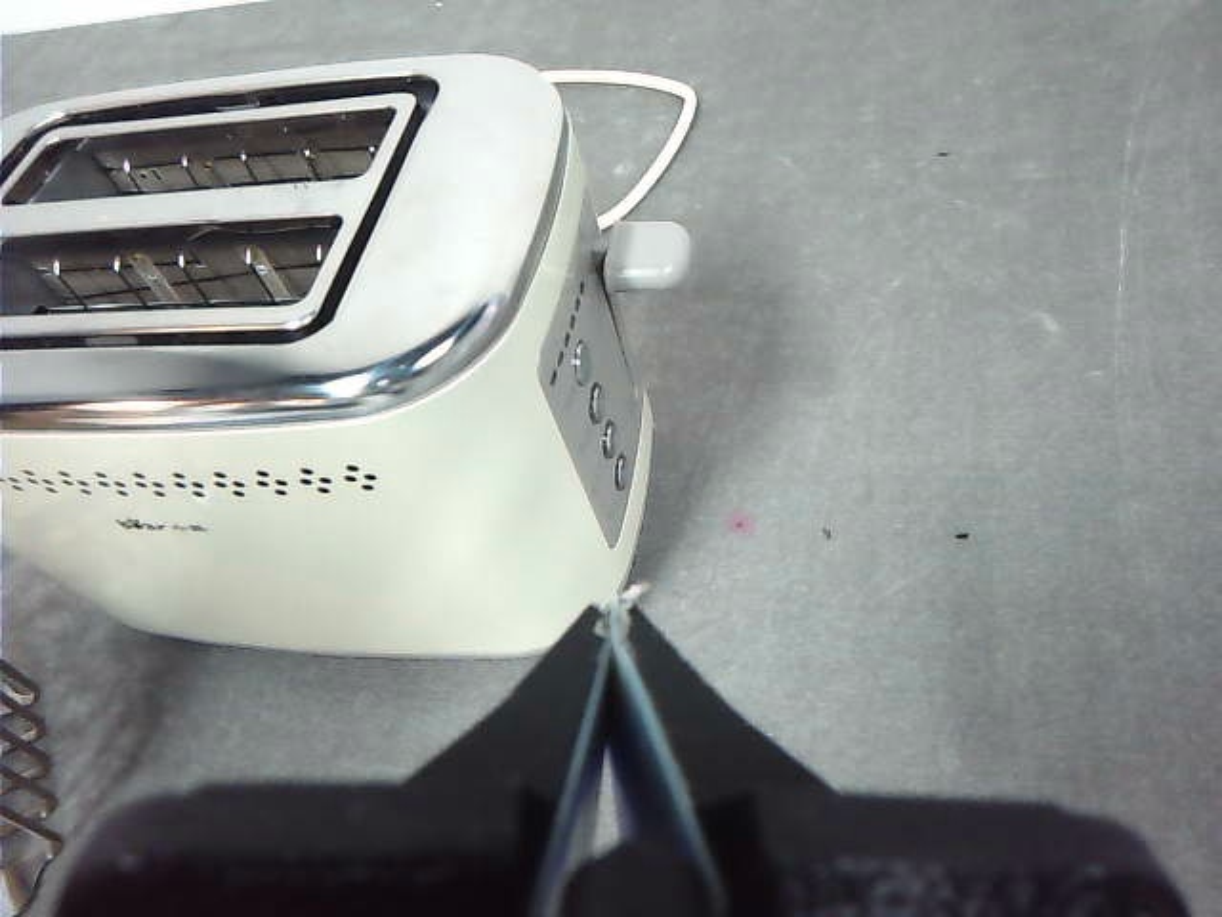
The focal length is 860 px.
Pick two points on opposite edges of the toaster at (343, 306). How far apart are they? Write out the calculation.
Real size ≈ 21.8 cm
Edge pixels: (343, 65), (343, 654)
Size in the image = 654 - 65 = 589 px
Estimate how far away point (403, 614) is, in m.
0.308
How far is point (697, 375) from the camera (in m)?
0.424
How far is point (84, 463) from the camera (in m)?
0.243
